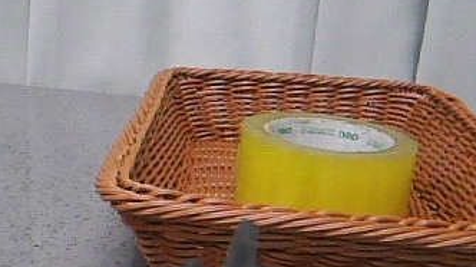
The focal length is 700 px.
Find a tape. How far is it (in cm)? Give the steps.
Pixel: (304, 161)
Edges: (237, 154), (414, 171)
Span in pixels = √((414 − 237)² + (171 − 154)²) = 178 px
Actual span ≈ 10.6 cm
Depth = focal length × actual span / span in pixels = 700 × 10.6 / 178 = 41.7 cm
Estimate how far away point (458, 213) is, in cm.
44.6
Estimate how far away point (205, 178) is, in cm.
51.8
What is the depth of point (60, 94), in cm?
78.4
